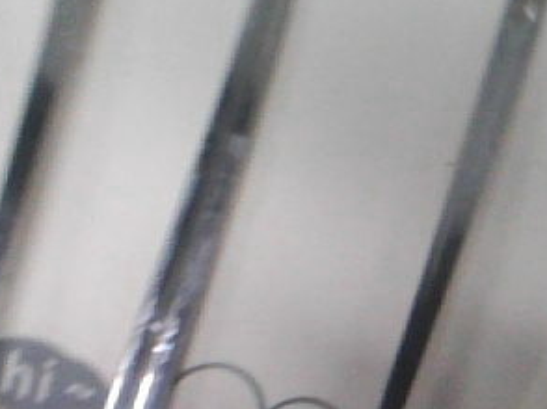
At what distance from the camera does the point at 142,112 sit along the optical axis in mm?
213

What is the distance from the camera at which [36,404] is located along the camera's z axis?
0.207 metres

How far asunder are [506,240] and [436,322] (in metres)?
0.025

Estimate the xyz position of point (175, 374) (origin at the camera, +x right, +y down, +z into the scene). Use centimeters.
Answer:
(-2.3, 4.0, 21.0)

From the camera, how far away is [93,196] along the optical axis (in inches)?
8.32

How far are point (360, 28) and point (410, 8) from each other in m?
0.012

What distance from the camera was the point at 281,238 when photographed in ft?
0.704

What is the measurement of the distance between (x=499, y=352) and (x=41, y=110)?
12.0 centimetres

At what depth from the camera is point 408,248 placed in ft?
0.709

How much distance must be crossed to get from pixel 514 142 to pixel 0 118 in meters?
0.119

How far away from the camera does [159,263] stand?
21.2cm

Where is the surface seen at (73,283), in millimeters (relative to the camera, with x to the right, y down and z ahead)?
(-47, 18, 210)

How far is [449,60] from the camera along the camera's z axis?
21.9 centimetres

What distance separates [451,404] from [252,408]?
0.046 m

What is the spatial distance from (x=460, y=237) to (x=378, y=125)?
32 mm

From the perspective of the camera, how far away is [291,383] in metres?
0.212

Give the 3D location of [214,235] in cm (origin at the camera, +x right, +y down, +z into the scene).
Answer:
(-1.4, 0.7, 21.3)

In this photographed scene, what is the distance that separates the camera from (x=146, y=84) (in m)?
0.214
